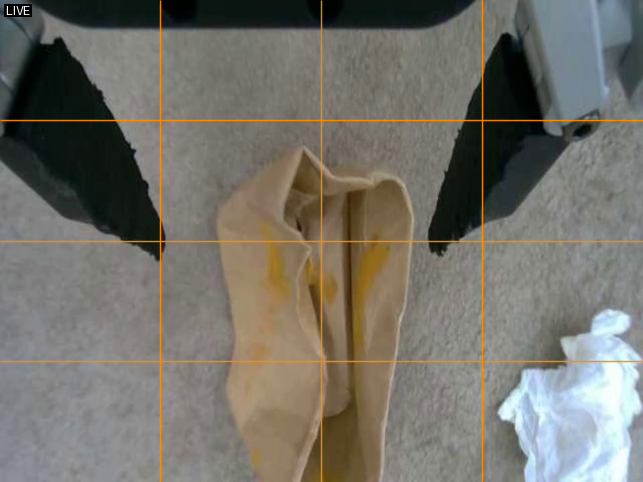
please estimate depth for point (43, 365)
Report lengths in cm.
25.4 centimeters
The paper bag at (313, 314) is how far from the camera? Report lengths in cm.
21.4 centimeters
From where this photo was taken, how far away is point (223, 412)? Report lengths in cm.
25.7 centimeters
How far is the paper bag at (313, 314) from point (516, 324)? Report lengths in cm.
15.5 centimeters
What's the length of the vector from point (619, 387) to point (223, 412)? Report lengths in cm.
28.6 centimeters
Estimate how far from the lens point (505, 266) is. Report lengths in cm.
23.7 centimeters
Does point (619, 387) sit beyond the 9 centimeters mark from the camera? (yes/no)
Yes
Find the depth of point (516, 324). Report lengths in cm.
24.3 centimeters
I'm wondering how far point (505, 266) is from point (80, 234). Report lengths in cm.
31.3 centimeters
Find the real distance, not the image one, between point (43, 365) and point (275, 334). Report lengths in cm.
19.3 centimeters
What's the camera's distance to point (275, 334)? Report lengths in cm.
21.6 centimeters
